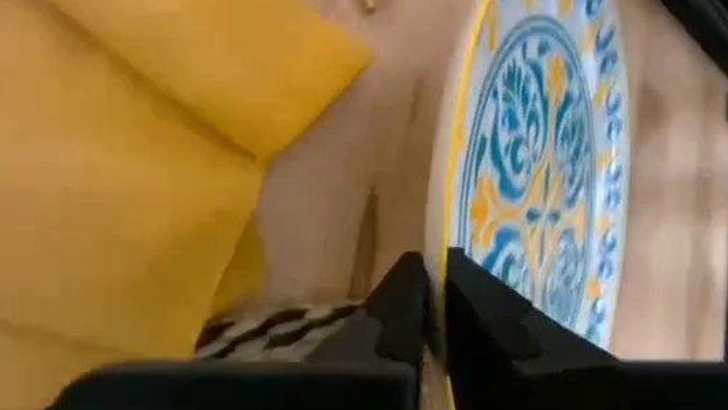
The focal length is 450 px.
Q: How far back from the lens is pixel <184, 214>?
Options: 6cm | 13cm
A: 13cm
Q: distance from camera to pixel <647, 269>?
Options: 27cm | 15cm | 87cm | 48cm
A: 27cm
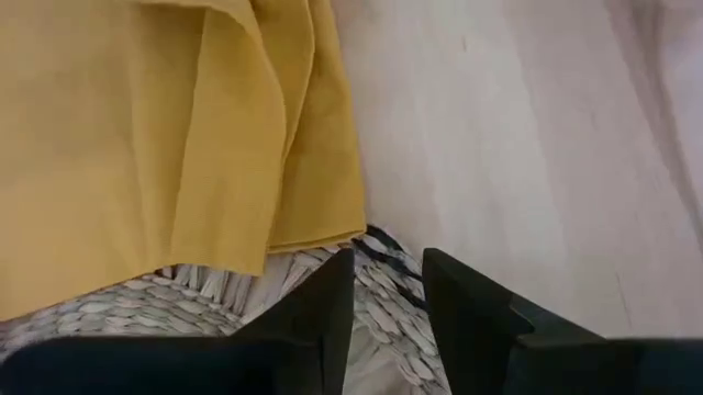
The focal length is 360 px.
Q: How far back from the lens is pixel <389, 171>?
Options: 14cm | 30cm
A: 14cm
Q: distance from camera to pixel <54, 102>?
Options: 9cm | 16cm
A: 16cm
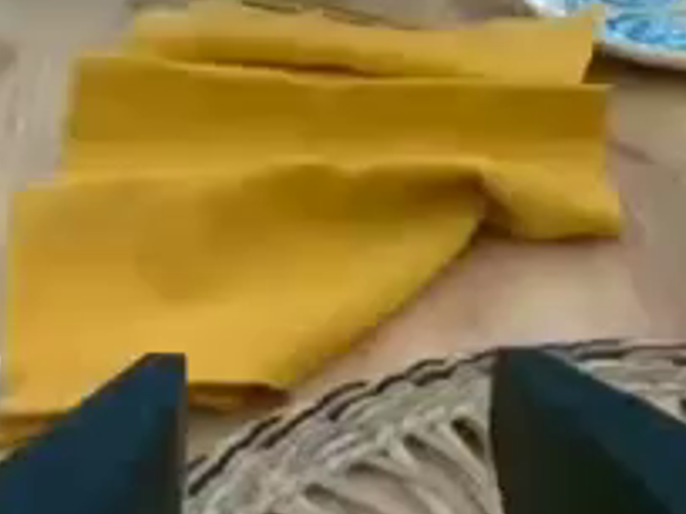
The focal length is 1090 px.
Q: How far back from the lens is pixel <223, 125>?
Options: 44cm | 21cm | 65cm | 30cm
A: 44cm
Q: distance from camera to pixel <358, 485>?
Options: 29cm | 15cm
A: 29cm
